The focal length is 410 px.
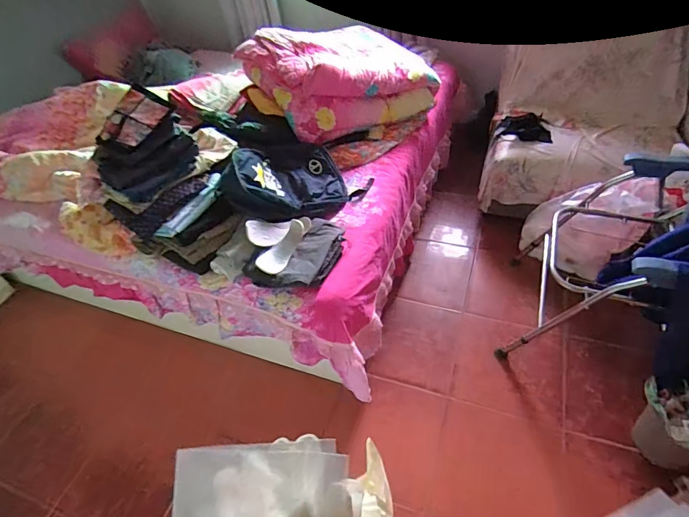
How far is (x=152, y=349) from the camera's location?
1.683 meters

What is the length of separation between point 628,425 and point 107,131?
1.898 meters

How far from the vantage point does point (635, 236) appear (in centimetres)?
150.2

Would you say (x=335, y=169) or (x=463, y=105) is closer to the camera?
(x=335, y=169)

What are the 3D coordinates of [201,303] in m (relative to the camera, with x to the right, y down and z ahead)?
(-0.500, 0.158, 1.440)

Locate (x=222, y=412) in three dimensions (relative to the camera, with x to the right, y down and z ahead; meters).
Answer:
(-0.487, 0.615, 1.642)

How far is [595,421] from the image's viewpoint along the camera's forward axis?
1373 mm

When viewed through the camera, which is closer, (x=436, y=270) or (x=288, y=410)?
(x=288, y=410)

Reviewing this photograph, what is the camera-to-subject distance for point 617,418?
1373 millimetres

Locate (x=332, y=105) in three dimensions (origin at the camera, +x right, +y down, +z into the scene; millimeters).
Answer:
(-44, -577, 1548)

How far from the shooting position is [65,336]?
175.3cm

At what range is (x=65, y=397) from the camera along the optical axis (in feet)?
5.315

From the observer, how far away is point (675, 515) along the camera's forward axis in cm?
40.2

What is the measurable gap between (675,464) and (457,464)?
1.934 ft

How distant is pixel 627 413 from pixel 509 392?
37.6 cm

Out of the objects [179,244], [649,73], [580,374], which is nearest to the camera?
[179,244]

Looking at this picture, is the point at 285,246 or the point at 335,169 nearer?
the point at 285,246

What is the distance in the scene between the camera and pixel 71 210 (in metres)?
1.498

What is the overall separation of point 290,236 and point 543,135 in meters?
1.198

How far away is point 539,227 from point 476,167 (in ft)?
2.914

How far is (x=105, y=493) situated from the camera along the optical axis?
140.1 centimetres

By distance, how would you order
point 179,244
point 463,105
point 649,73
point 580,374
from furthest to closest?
point 463,105
point 649,73
point 580,374
point 179,244

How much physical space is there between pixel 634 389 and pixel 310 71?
1.621 meters
